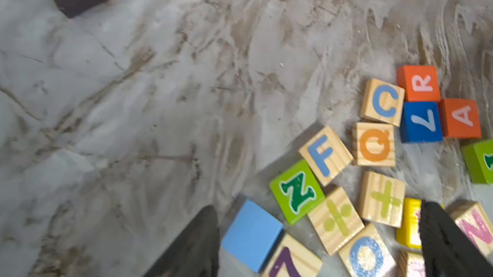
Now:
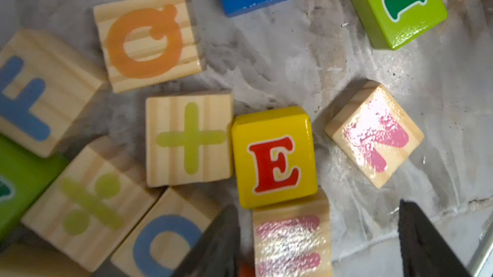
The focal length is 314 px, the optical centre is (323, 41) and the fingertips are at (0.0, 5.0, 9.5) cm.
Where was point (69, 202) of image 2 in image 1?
[328, 212]
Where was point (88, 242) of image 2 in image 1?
[331, 237]
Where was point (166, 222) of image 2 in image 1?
[366, 241]
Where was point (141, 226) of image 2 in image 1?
[356, 238]
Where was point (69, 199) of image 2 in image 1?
[328, 211]
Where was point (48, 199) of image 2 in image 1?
[321, 207]
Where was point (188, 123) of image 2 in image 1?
[386, 190]
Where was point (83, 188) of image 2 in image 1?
[335, 207]
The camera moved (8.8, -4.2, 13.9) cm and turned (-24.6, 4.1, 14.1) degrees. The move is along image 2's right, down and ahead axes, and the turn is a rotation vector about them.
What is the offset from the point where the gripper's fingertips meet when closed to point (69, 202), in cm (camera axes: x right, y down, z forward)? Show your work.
In image 1: (328, 212)
Lens distortion: small
Without the rotation = (328, 212) rotated by (24.6, -4.1, -14.1) degrees = (327, 61)
Shift in x = 327 - 69 = 258 px
Pixels from centre = 327 - 323 = 4 px
Depth = (focal length × move right - pixels from centre × move ahead) / shift = (314 × 8.8 - 4 × 13.9) / 258 = (2763.2 - 55.6) / 258 = 2707.6 / 258 = 10.5 cm
Right of the camera ≈ -8.5 cm
Down from the camera ≈ 5.0 cm
From the fingertips = (right, down, depth) - fingertips = (-8.5, 5.0, 10.5) - (0.0, 5.0, 9.5) = (-8.5, 0.0, 1.0) cm
Between the fingers? no
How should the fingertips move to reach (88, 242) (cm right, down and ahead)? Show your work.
In image 1: (331, 237)
Lens distortion: small
Without the rotation = (331, 237) rotated by (24.6, -4.1, -14.1) degrees = (334, 79)
Shift in x = 334 - 88 = 246 px
Pixels from centre = 334 - 323 = 11 px
Depth = (focal length × move right - pixels from centre × move ahead) / shift = (314 × 8.8 - 11 × 13.9) / 246 = (2763.2 - 152.9) / 246 = 2610.3 / 246 = 10.6 cm
Right of the camera ≈ -7.9 cm
Down from the camera ≈ 6.4 cm
From the fingertips = (right, down, depth) - fingertips = (-7.9, 6.4, 10.6) - (0.0, 5.0, 9.5) = (-7.9, 1.4, 1.1) cm
Between the fingers? no
